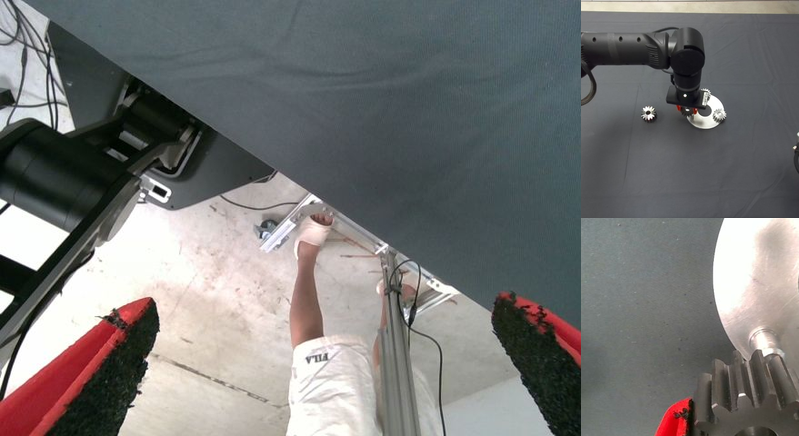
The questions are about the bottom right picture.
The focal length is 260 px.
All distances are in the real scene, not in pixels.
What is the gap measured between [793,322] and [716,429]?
85mm

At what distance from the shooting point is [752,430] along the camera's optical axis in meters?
0.087

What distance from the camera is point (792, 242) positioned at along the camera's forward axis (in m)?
0.123

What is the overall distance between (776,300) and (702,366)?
0.196 feet

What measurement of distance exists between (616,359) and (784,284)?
10.8 cm

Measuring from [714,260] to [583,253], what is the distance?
0.222ft

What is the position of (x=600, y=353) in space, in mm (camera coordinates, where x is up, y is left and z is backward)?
(-17, 53, -162)

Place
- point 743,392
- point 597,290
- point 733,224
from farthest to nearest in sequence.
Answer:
1. point 597,290
2. point 733,224
3. point 743,392

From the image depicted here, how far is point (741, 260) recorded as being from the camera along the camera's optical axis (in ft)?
0.421

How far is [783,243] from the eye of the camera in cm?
12.3

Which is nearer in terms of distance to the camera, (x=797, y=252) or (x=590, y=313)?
(x=797, y=252)

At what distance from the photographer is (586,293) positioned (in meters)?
0.150

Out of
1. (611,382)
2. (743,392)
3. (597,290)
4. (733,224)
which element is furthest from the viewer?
(611,382)

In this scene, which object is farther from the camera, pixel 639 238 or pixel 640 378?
pixel 640 378

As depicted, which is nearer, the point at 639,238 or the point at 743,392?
the point at 743,392

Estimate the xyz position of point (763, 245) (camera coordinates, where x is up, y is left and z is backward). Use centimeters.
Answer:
(4.0, -3.6, -12.5)

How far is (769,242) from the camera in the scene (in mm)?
124

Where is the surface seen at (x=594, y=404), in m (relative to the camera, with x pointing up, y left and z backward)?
(-0.053, 0.064, -0.177)

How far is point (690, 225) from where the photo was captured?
13.2 centimetres

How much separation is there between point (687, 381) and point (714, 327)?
4.1cm

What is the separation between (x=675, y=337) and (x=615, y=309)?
0.036 meters

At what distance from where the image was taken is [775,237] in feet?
0.402

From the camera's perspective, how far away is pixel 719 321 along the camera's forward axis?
0.478 feet
